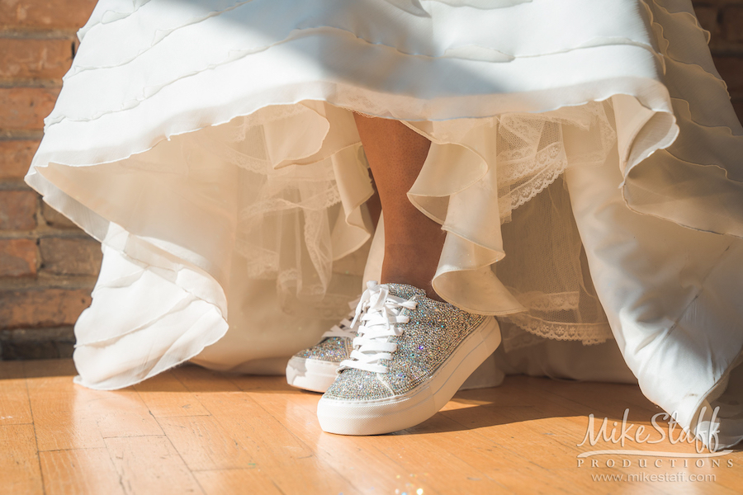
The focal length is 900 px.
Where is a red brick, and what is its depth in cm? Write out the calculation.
Pixel: (70, 256)
Edges: (41, 253), (102, 258)
Apparent span = √((102 − 41)² + (258 − 253)²) = 61 px
True span ≈ 10.6 cm
Distance = focal length × true span ÷ apparent span = 900 × 10.6 ÷ 61 = 156.4 cm
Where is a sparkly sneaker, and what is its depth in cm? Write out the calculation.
Pixel: (403, 361)
Edges: (322, 427), (466, 312)
Apparent span = √((466 − 322)² + (427 − 312)²) = 184 px
True span ≈ 21.5 cm
Distance = focal length × true span ÷ apparent span = 900 × 21.5 ÷ 184 = 105.2 cm
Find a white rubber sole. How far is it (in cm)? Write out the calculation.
Pixel: (414, 398)
Edges: (328, 432), (499, 343)
Apparent span = √((499 − 328)² + (432 − 343)²) = 193 px
True span ≈ 21.6 cm
Distance = focal length × true span ÷ apparent span = 900 × 21.6 ÷ 193 = 100.7 cm
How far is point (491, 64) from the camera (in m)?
0.93
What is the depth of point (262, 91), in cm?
94.4
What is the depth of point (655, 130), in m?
0.90
